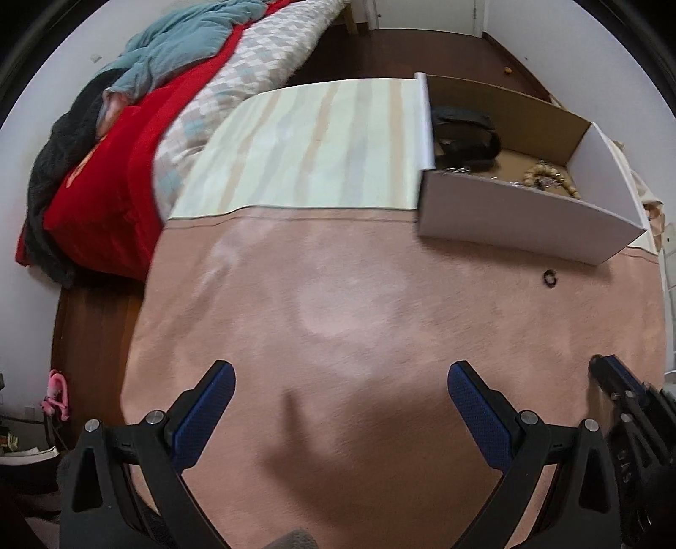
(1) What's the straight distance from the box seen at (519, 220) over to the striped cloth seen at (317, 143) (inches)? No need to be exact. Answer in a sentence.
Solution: The 3D distance between the box seen at (519, 220) and the striped cloth seen at (317, 143) comes to 7 inches.
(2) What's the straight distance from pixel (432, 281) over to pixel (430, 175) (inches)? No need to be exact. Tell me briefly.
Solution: The 3D distance between pixel (432, 281) and pixel (430, 175) comes to 3 inches.
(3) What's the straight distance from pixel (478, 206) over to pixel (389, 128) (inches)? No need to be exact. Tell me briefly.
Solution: The 3D distance between pixel (478, 206) and pixel (389, 128) comes to 6 inches.
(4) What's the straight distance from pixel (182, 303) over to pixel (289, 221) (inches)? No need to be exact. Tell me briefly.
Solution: The 3D distance between pixel (182, 303) and pixel (289, 221) comes to 4 inches.
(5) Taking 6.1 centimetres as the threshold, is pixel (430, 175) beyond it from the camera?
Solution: Yes.
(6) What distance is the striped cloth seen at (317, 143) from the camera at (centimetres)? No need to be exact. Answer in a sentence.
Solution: In camera coordinates, the striped cloth seen at (317, 143) has a depth of 22 centimetres.
